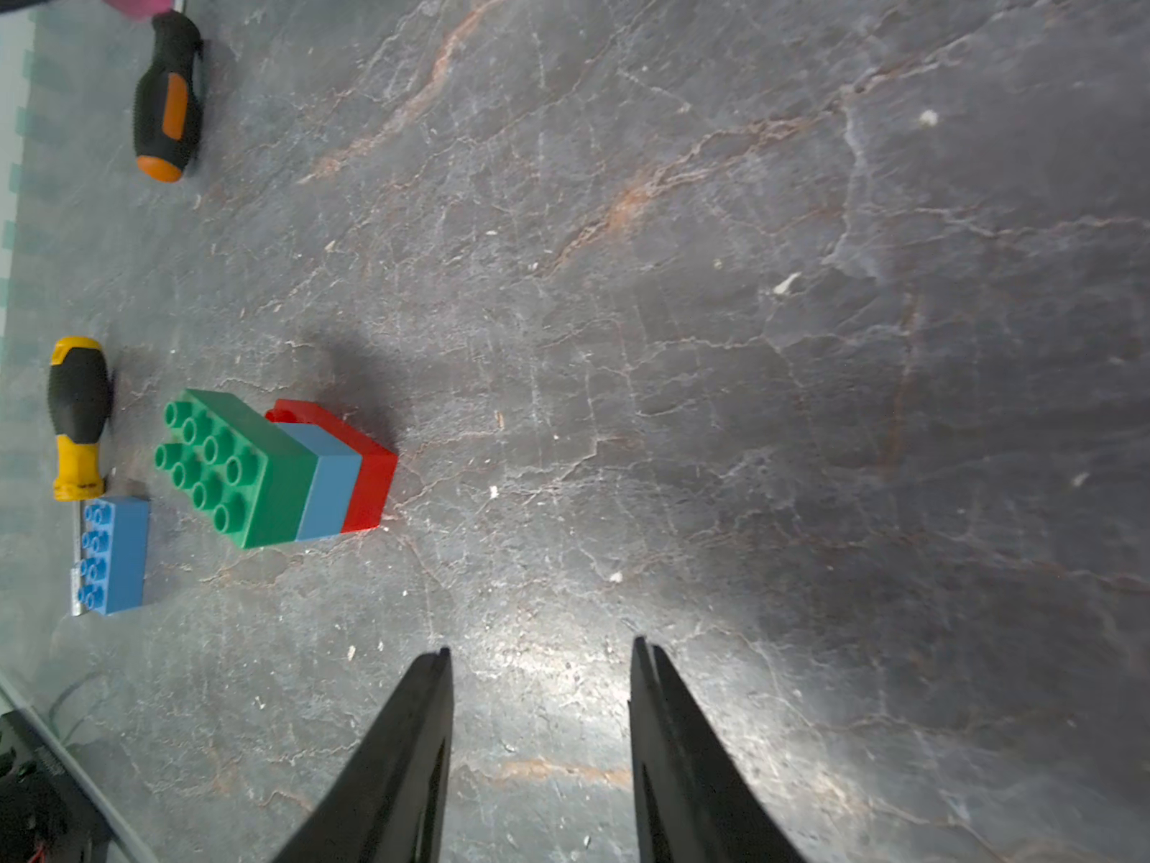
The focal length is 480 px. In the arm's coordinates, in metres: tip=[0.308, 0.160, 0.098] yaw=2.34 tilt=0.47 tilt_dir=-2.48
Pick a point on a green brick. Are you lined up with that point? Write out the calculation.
Green brick: pixel (244, 469)
Where the gripper would land: (524, 566)
Offset right in the picture ~ -0.097 m
Offset up in the picture ~ 0.034 m
Picture right, in the arm's axes = (cos(yaw), sin(yaw)) = (cos(2.34), sin(2.34)) = (-0.696, 0.718)
Picture up, in the arm's axes = (-sin(yaw), cos(yaw)) = (-0.718, -0.696)
Move = offset right * picture right + offset up * picture up = -0.097 * (-0.696, 0.718) + 0.034 * (-0.718, -0.696) = (0.043, -0.093) m
Goal = tip + move = (0.308, 0.160) + (0.043, -0.093) = (0.351, 0.067) m
Distance to move = sqrt(0.043**2 + (-0.093)**2) = 0.102 m
Lined up (within 0.02 m)? 0.102 >= 0.02, so no
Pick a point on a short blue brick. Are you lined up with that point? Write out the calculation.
Short blue brick: pixel (114, 516)
Where the gripper would land: (524, 566)
Offset right in the picture ~ -0.259 m
Offset up in the picture ~ -0.008 m (measured in the arm's xy plane; from this camera angle, the point appears above the landing spot)
Picture right, in the arm's axes = (cos(yaw), sin(yaw)) = (cos(2.34), sin(2.34)) = (-0.696, 0.718)
Picture up, in the arm's axes = (-sin(yaw), cos(yaw)) = (-0.718, -0.696)
Move = offset right * picture right + offset up * picture up = -0.259 * (-0.696, 0.718) + (-0.008) * (-0.718, -0.696) = (0.186, -0.180) m
Goal = tip + move = (0.308, 0.160) + (0.186, -0.180) = (0.494, -0.020) m
Distance to move = sqrt(0.186**2 + (-0.180)**2) = 0.259 m
Lined up (within 0.02 m)? 0.259 >= 0.02, so no
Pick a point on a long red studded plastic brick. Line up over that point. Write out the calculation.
Long red studded plastic brick: pixel (292, 411)
Where the gripper would land: (524, 566)
Offset right in the picture ~ -0.098 m
Offset up in the picture ~ 0.053 m
Picture right, in the arm's axes = (cos(yaw), sin(yaw)) = (cos(2.34), sin(2.34)) = (-0.696, 0.718)
Picture up, in the arm's axes = (-sin(yaw), cos(yaw)) = (-0.718, -0.696)
Move = offset right * picture right + offset up * picture up = -0.098 * (-0.696, 0.718) + 0.053 * (-0.718, -0.696) = (0.030, -0.107) m
Goal = tip + move = (0.308, 0.160) + (0.030, -0.107) = (0.338, 0.053) m
Distance to move = sqrt(0.030**2 + (-0.107)**2) = 0.111 m
Lined up before the move (within 0.02 m)? 0.111 >= 0.02, so no
